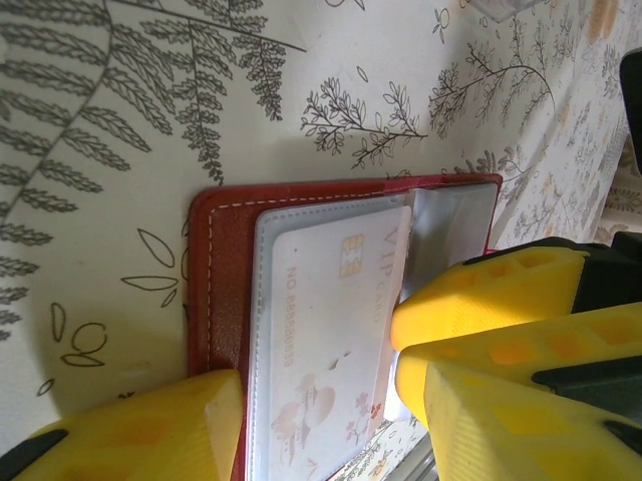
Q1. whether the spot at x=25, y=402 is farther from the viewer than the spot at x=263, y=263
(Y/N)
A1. N.

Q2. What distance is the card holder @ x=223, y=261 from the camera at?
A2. 8.2 centimeters.

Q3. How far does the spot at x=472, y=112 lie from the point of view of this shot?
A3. 15.5 centimeters.

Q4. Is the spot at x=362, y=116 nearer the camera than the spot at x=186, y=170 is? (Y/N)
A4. N.

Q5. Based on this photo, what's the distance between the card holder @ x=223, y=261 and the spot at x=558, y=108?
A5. 24.9 centimeters.

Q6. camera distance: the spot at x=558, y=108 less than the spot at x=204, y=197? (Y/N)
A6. N.

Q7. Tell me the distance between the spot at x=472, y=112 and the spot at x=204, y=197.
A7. 12.2 centimeters.

